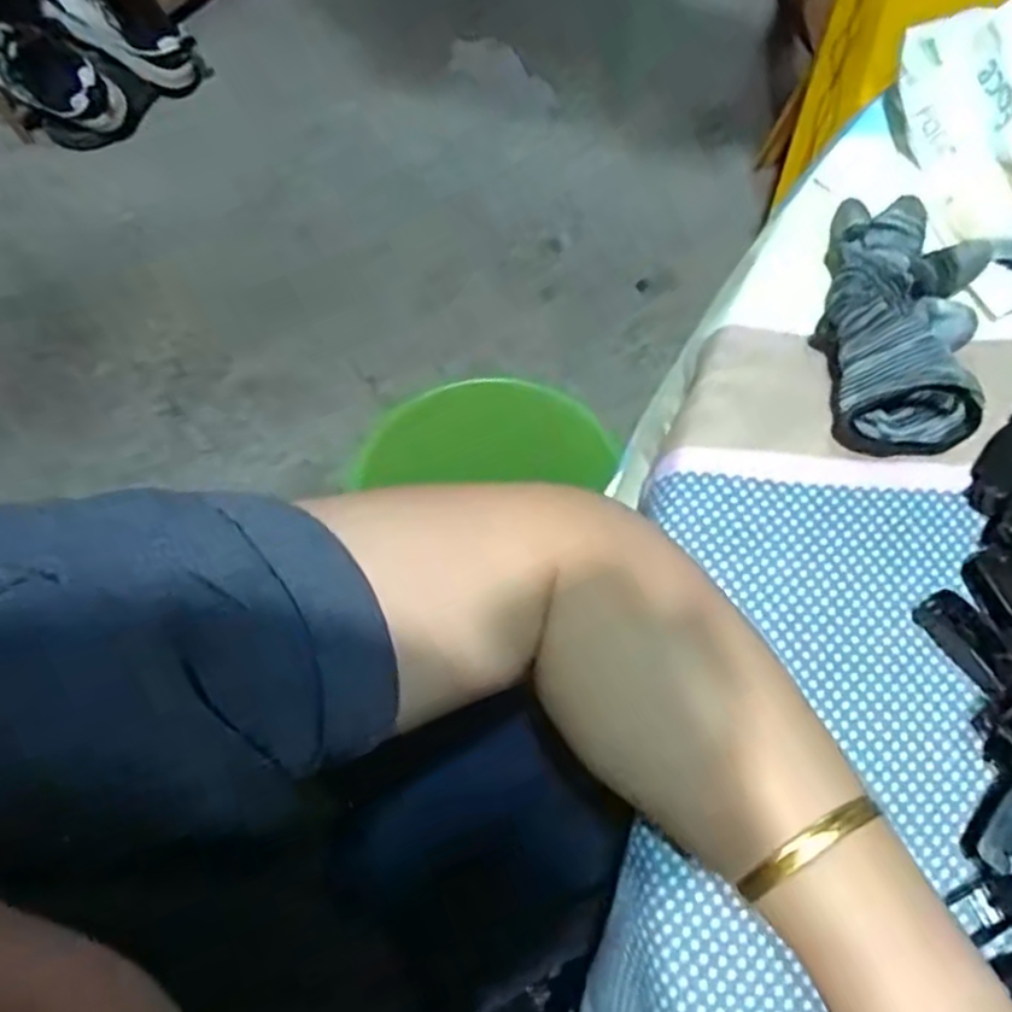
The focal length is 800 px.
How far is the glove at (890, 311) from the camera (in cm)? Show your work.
Endpoints: (900, 197), (900, 457)
Physical size ≈ 12.1 cm
Size in the image = 457 − 197 = 260 px
Distance = focal length × physical size ÷ size in the image = 800 × 12.1 ÷ 260 = 37.2 cm
